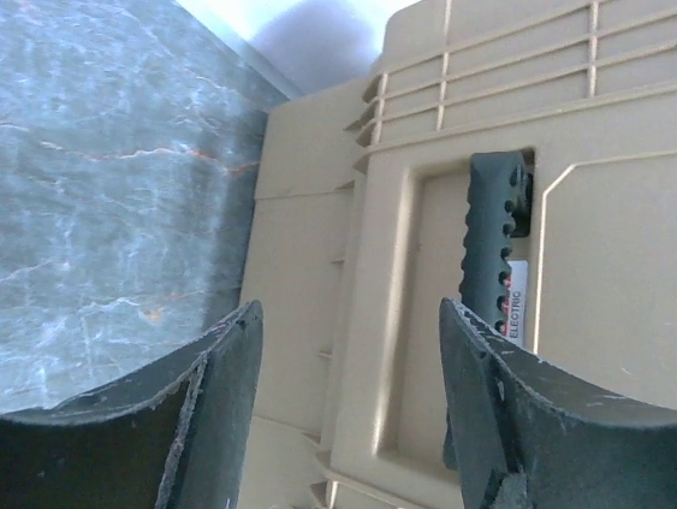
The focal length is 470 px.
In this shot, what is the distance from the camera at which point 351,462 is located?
0.881ft

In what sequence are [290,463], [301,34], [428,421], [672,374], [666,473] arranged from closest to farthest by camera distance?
1. [666,473]
2. [672,374]
3. [428,421]
4. [290,463]
5. [301,34]

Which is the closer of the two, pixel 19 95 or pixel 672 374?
pixel 672 374

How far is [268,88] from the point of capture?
505 millimetres

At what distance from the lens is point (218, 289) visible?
0.454 meters

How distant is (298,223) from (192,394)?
34.3 centimetres

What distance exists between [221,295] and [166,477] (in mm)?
393

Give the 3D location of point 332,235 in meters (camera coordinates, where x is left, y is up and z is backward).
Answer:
(0.005, 0.016, -0.392)

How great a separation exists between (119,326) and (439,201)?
0.268m

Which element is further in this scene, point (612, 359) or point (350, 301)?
point (350, 301)

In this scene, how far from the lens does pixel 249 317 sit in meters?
0.130

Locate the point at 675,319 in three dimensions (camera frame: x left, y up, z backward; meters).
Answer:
(-0.133, -0.026, -0.179)

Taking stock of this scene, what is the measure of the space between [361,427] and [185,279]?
229mm

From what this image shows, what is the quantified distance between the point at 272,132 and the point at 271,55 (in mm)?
92

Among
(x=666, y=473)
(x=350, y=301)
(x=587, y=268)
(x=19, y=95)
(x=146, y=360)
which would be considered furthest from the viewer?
(x=146, y=360)

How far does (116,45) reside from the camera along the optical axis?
1.225ft

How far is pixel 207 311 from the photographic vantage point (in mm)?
444

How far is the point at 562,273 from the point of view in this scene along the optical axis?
211mm

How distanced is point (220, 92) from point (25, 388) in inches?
11.64

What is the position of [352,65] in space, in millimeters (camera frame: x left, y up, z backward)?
(-16, 203, -502)

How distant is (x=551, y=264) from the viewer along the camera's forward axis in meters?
0.216

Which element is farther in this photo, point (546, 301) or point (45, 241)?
point (45, 241)

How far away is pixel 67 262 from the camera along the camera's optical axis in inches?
13.68
